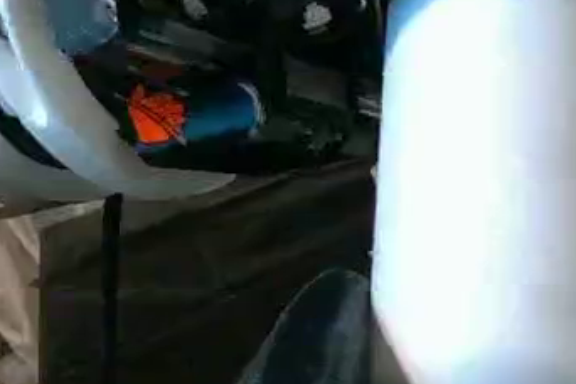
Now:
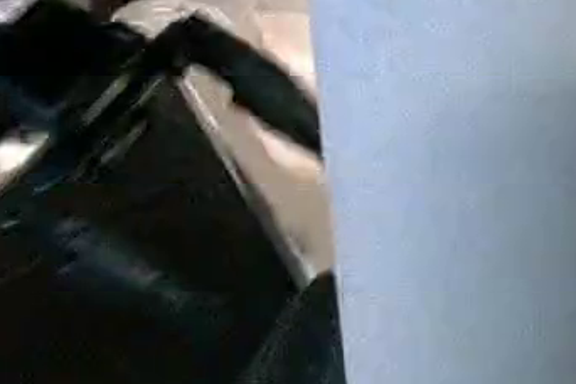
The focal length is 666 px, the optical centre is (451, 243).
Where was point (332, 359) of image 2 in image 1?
on the gripper
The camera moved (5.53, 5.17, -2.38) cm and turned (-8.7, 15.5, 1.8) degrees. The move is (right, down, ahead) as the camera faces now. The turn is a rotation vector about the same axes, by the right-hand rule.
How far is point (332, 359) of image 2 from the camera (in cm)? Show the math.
In image 1: it moves with the camera, so can't triangulate
Depth: about 8.1 cm
